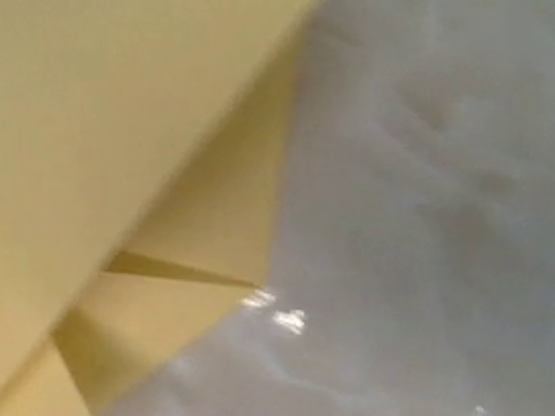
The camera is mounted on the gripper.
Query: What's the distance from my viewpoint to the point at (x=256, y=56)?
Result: 140 millimeters, roughly.
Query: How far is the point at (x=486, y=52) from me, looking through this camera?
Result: The depth is 179 millimeters.
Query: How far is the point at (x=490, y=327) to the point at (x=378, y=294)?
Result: It's about 24 millimeters.
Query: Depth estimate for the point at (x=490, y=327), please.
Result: 174 millimeters, roughly.
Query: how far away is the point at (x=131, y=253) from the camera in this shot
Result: 179 millimeters.
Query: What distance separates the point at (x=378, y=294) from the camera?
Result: Somewhere near 176 millimeters.
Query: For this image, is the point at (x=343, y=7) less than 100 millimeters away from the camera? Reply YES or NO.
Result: NO
